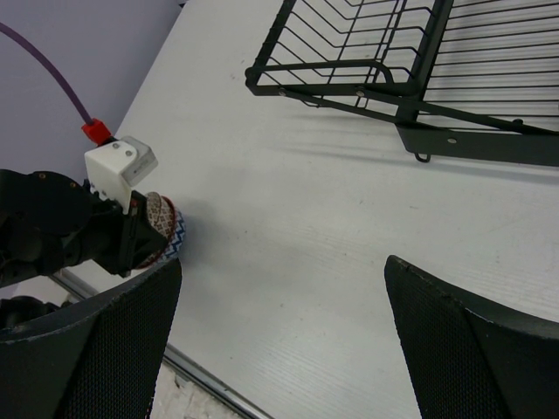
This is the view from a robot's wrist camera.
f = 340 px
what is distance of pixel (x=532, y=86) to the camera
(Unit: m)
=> Maybe 0.364 meters.
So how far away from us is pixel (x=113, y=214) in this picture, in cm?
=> Pixel (x=113, y=214) sits about 35.7 centimeters away.
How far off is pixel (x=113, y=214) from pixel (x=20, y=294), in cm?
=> Around 56.6 centimeters.
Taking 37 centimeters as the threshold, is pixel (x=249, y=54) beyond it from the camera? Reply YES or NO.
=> YES
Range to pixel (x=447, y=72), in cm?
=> Pixel (x=447, y=72) sits about 42.4 centimeters away.
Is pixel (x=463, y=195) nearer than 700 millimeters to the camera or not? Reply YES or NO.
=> YES
